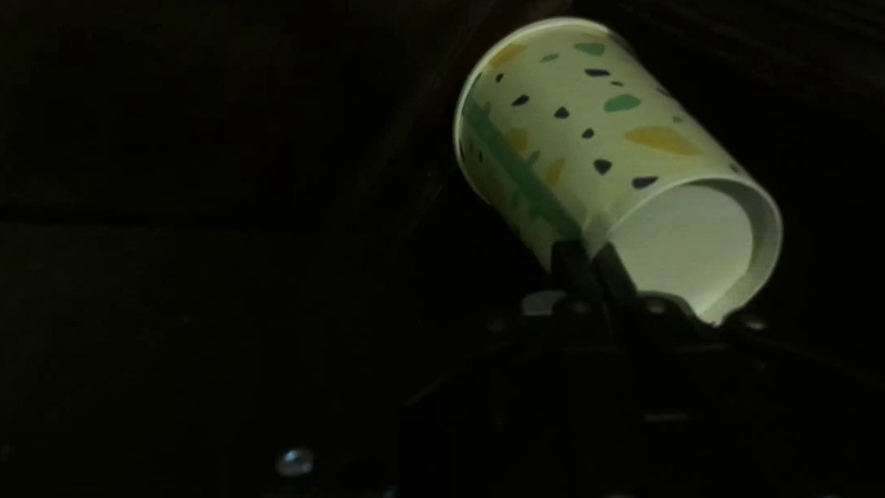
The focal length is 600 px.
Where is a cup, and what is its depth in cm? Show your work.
Pixel: (584, 169)
Opposite edges: (534, 254), (686, 111)
Size in pixels = √((686 - 534)² + (254 - 111)²) = 209 px
True size ≈ 6.4 cm
Depth = focal length · true size / size in pixels = 600 · 6.4 / 209 = 18.4 cm
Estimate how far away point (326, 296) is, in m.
0.246
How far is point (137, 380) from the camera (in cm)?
17.8
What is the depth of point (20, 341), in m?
0.176
